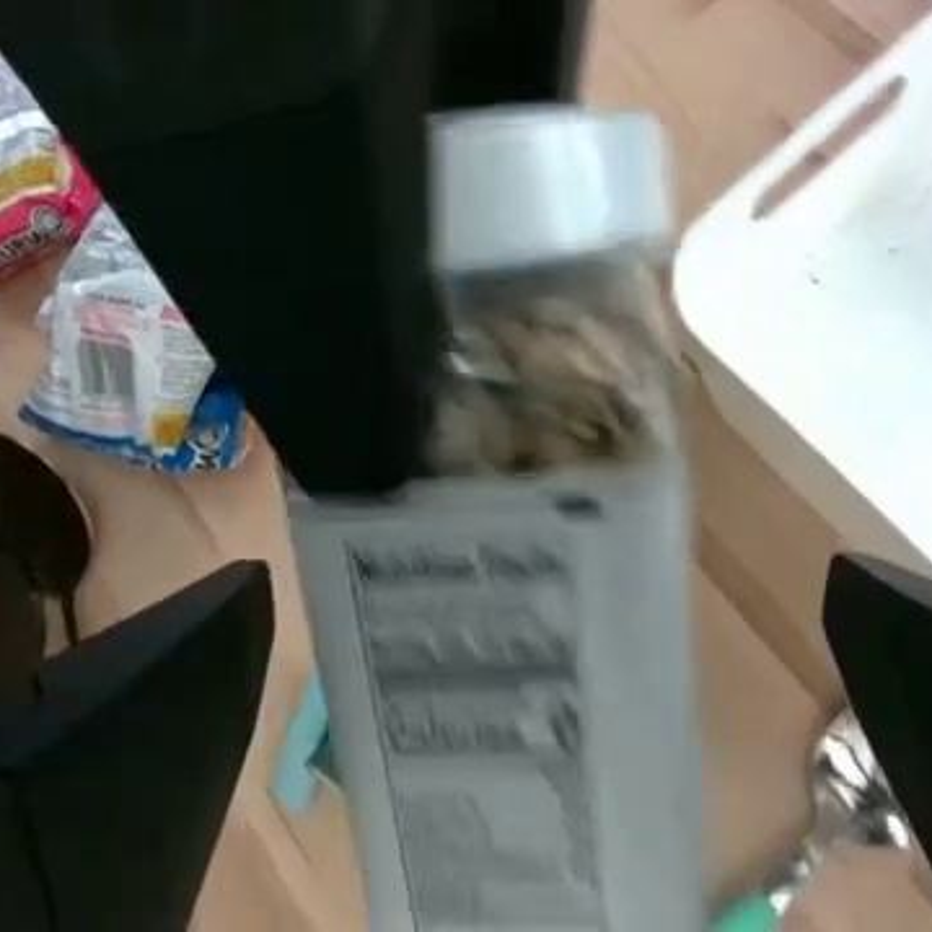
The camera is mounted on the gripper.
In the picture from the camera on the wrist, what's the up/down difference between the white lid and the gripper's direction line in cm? 5.3 up
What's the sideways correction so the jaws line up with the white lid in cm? 0.5 to the left
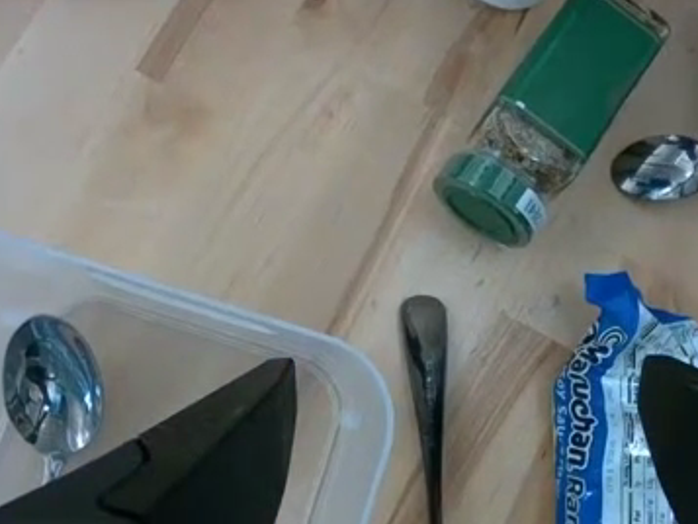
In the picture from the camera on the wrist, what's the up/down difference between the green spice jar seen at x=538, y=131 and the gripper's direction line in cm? 2.4 up
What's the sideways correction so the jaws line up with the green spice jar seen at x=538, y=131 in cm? 3.6 to the right
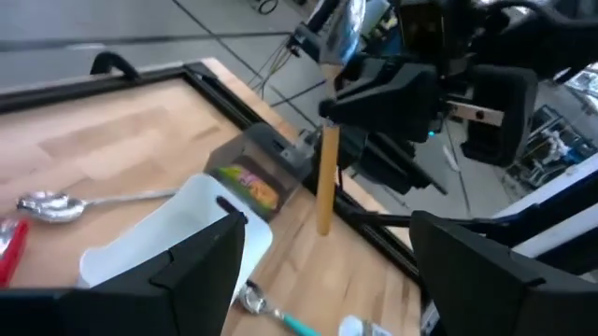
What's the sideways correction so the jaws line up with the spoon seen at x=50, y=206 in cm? 28.8 to the left
